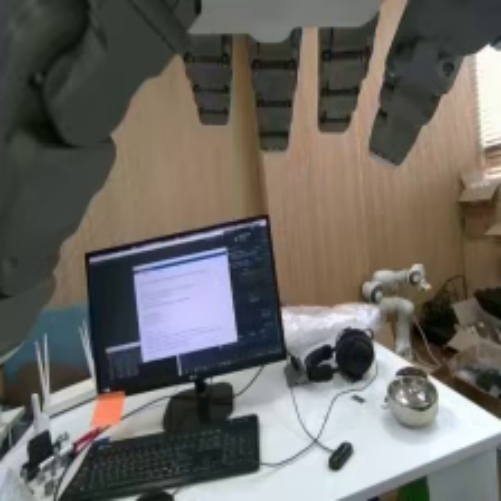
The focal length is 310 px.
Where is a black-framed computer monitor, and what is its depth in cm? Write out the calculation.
Position in the image: (186, 307)
Endpoints: (93, 340), (279, 314)
Span in pixels = sqrt((279 - 93)**2 + (340 - 314)**2) = 188 px
Real span ~ 54.1 cm
Distance from the camera = focal length * real span / span in pixels = 310 * 54.1 / 188 = 89.2 cm
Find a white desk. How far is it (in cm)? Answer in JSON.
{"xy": [385, 452], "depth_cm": 64.2}
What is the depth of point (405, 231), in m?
2.951
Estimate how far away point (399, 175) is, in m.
2.909
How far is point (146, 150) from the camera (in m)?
2.502
